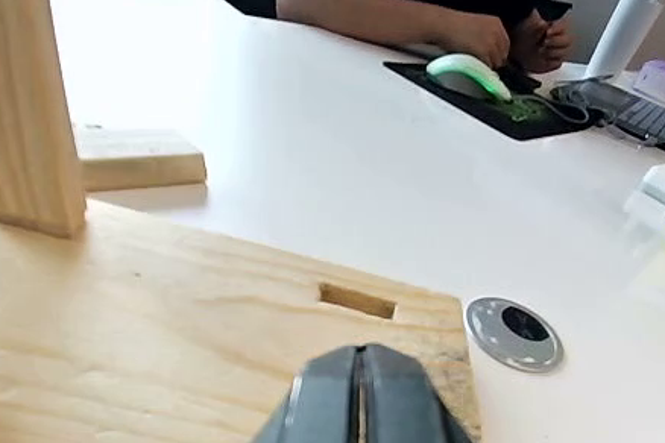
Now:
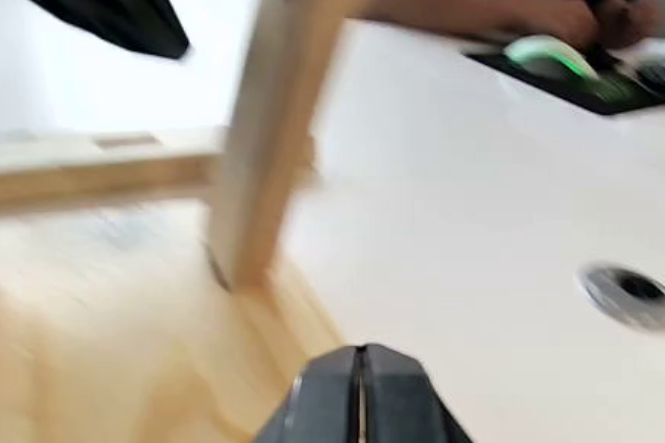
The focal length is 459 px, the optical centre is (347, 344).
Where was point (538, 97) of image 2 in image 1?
[451, 115]
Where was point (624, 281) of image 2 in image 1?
[508, 316]
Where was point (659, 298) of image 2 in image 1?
[541, 335]
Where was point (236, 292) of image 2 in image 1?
hidden
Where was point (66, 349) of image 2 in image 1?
out of view
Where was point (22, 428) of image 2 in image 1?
out of view
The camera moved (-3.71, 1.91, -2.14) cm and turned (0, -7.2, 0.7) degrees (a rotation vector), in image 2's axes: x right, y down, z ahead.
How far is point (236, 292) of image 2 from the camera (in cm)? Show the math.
Same point in image 1: hidden, so can't triangulate
Estimated depth ≈ 19.2 cm
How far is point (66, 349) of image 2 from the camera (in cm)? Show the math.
Same point in image 1: out of view, so can't triangulate
Estimated depth ≈ 16.0 cm
